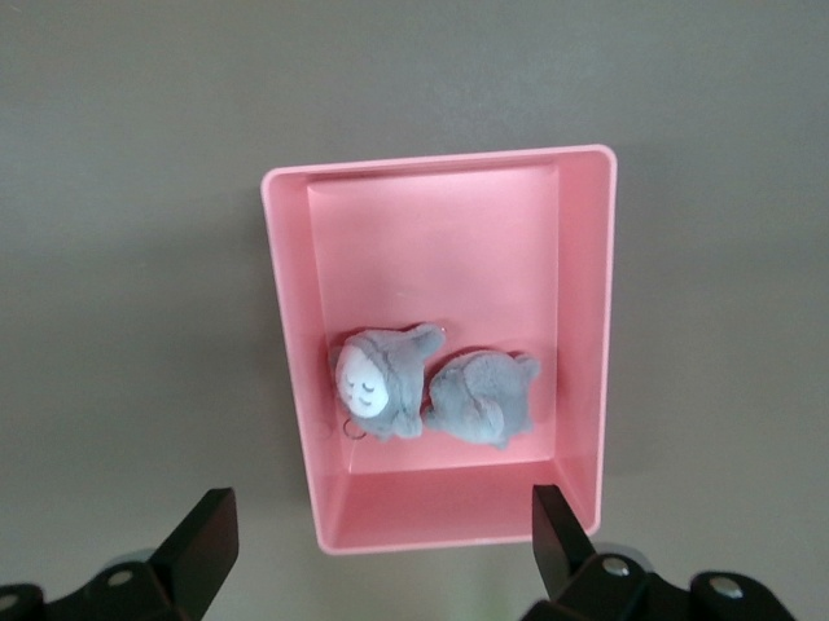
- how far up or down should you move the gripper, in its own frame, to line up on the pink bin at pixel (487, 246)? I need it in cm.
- up by 8.5 cm
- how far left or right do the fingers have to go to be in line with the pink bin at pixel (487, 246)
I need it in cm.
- right by 7.7 cm
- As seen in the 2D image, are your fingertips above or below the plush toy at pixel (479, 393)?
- below
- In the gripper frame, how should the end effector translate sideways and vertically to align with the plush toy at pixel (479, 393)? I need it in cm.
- right by 6.5 cm and down by 3.6 cm
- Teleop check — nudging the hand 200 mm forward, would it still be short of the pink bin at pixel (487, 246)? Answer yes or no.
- yes
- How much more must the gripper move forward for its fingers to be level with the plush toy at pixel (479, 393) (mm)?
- 247 mm
